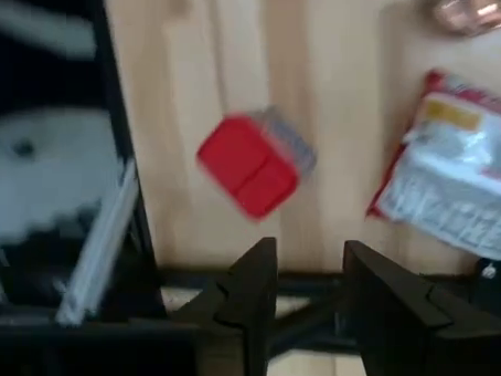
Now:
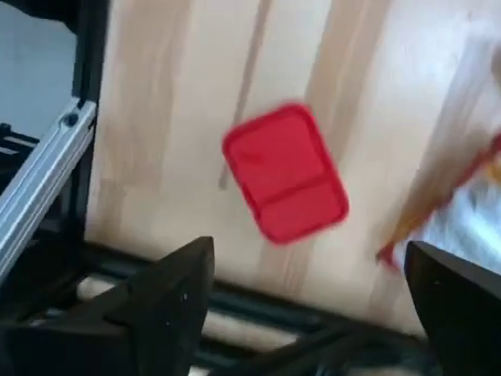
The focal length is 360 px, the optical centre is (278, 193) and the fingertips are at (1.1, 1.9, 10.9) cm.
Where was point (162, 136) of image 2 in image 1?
[182, 168]
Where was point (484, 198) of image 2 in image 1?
[427, 134]
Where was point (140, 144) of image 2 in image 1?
[170, 180]
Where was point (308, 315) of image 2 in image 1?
[330, 280]
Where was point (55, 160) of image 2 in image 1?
[117, 211]
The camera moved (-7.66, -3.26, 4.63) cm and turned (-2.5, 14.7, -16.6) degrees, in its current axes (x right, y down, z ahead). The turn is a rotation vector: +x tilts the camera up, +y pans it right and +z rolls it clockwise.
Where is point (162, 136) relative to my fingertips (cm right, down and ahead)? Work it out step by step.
In image 1: (182, 168)
Lens distortion: small
Corrected for the turn = (182, 168) rotated by (2.5, -14.7, 16.6) degrees = (89, 105)
Shift in x = 89 - 162 = -73 px
Pixels from centre = 89 - 278 = -189 px
Depth = (focal length · move right - pixels from centre · move ahead) / shift = (360 · (-7.66) - (-189) · 4.63) / (-73) = (-2757.6 - (-875.07)) / (-73) = -1882.53 / (-73) = 25.8 cm
Right of the camera = (x - centre x) · depth / focal length = (162 - 278) · 25.8 / 360 = -8.3 cm
Down from the camera = (y - centre y) · depth / focal length = (136 - 193) · 25.8 / 360 = -4.1 cm
Offset = (right, down, depth) - fingertips = (-8.3, -4.1, 25.8) - (1.1, 1.9, 10.9) = (-9.4, -6.0, 14.9) cm
Is that point where the fingertips would close? no
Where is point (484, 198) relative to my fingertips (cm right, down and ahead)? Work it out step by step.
In image 1: (427, 134)
Lens distortion: small
Corrected for the turn = (427, 134) rotated by (2.5, -14.7, 16.6) degrees = (341, 152)
Shift in x = 341 - 484 = -143 px
Pixels from centre = 341 - 278 = 63 px
Depth = (focal length · move right - pixels from centre · move ahead) / shift = (360 · (-7.66) - 63 · 4.63) / (-143) = (-2757.6 - 291.69) / (-143) = -3049.29 / (-143) = 21.3 cm
Right of the camera = (x - centre x) · depth / focal length = (484 - 278) · 21.3 / 360 = 12.2 cm
Down from the camera = (y - centre y) · depth / focal length = (198 - 193) · 21.3 / 360 = 0.3 cm
Offset = (right, down, depth) - fingertips = (12.2, 0.3, 21.3) - (1.1, 1.9, 10.9) = (11.1, -1.6, 10.4) cm
Is that point where the fingertips would close? no
